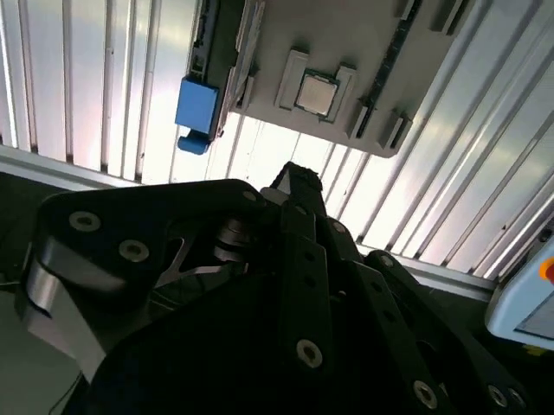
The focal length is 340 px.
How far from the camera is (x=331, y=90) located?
319 mm

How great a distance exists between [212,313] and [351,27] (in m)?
0.301

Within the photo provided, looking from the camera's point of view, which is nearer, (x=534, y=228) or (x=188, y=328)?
(x=188, y=328)

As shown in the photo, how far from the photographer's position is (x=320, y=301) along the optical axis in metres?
0.082

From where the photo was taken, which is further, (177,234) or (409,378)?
(177,234)

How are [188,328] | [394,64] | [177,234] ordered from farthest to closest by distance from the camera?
[394,64] > [177,234] > [188,328]

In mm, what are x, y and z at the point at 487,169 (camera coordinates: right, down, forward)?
(233, -39, 373)

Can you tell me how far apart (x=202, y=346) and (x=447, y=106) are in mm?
355

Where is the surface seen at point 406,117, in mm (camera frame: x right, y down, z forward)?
(126, -84, 329)

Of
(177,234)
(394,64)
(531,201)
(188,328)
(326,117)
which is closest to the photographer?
(188,328)

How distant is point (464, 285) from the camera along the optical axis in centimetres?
46.4

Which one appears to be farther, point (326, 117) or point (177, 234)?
point (326, 117)

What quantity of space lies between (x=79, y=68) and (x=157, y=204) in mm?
328

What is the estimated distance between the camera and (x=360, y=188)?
0.395m

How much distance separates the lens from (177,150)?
1.252 feet

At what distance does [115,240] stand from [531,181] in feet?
1.457

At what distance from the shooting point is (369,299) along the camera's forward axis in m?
0.091

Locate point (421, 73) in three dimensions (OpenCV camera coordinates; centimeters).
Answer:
(13.7, -12.3, 31.8)

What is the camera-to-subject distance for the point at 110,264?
2.72 inches

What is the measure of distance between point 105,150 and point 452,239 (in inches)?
16.88

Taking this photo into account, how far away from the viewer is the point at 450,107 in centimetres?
34.2

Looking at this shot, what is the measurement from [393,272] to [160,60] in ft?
1.018

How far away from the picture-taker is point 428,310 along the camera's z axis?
105 millimetres
